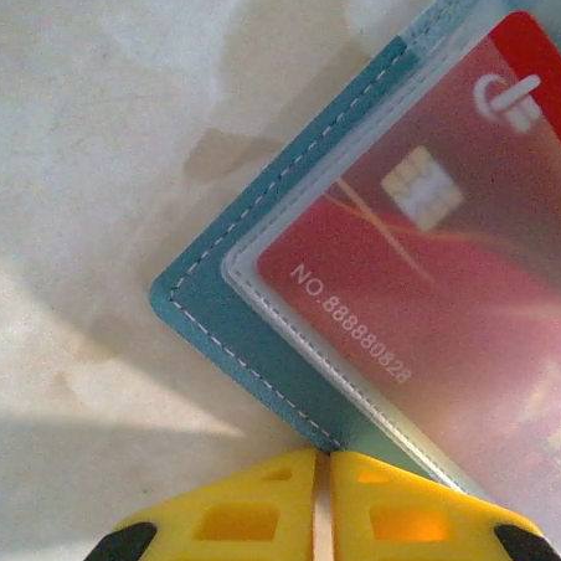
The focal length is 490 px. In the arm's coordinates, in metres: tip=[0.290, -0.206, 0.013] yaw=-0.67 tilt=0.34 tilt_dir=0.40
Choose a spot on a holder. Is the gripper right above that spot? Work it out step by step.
Holder: at (243, 355)
Where the gripper would land: (325, 471)
Offset right in the picture ~ -0.015 m
Offset up in the picture ~ 0.025 m
Picture right, in the arm's axes = (cos(yaw), sin(yaw)) = (cos(-0.67), sin(-0.67)) = (0.784, -0.621)
Picture up, in the arm's axes = (-sin(yaw), cos(yaw)) = (0.621, 0.784)
Move = offset right * picture right + offset up * picture up = -0.015 * (0.784, -0.621) + 0.025 * (0.621, 0.784) = (0.004, 0.029) m
New position = tip + move = (0.290, -0.206) + (0.004, 0.029) = (0.294, -0.177) m
Distance to move = sqrt(0.004**2 + 0.029**2) = 0.029 m
Lined up (within 0.02 m)? 0.029 >= 0.02, so no
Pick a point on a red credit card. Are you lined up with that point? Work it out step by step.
Red credit card: at (430, 318)
Where the gripper would land: (325, 471)
Offset right in the picture ~ 0.017 m
Offset up in the picture ~ 0.032 m
Picture right, in the arm's axes = (cos(yaw), sin(yaw)) = (cos(-0.67), sin(-0.67)) = (0.784, -0.621)
Picture up, in the arm's axes = (-sin(yaw), cos(yaw)) = (0.621, 0.784)
Move = offset right * picture right + offset up * picture up = 0.017 * (0.784, -0.621) + 0.032 * (0.621, 0.784) = (0.033, 0.015) m
New position = tip + move = (0.290, -0.206) + (0.033, 0.015) = (0.323, -0.191) m
Distance to move = sqrt(0.033**2 + 0.015**2) = 0.036 m
Lined up (within 0.02 m)? 0.036 >= 0.02, so no
